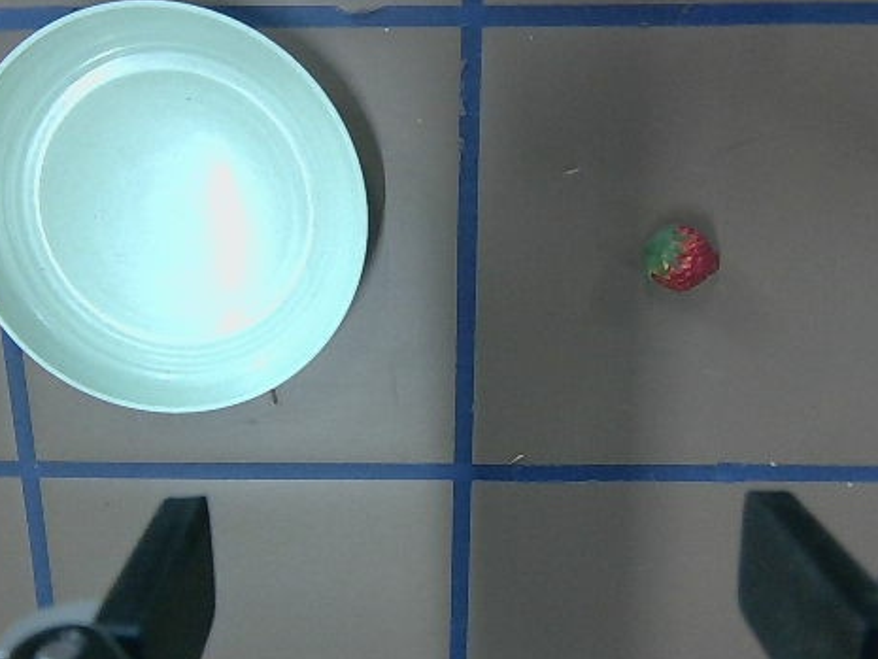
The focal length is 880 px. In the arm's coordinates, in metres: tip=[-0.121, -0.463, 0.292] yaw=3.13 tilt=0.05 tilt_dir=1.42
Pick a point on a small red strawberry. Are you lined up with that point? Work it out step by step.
Small red strawberry: pixel (680, 257)
Where the gripper would land: (452, 226)
Gap right in the picture ≈ 0.108 m
Gap up in the picture ≈ -0.011 m
Picture right, in the arm's axes = (cos(yaw), sin(yaw)) = (cos(3.13), sin(3.13)) = (-1.000, 0.012)
Picture up, in the arm's axes = (-sin(yaw), cos(yaw)) = (-0.012, -1.000)
Move = gap right × picture right + gap up × picture up = 0.108 × (-1.000, 0.012) + (-0.011) × (-0.012, -1.000) = (-0.108, 0.012) m
New position = tip + move = (-0.121, -0.463) + (-0.108, 0.012) = (-0.229, -0.451) m
Distance to move = √((-0.108)² + 0.012²) = 0.109 m
Lined up (within 0.02 m)? 0.109 ≥ 0.02, so no
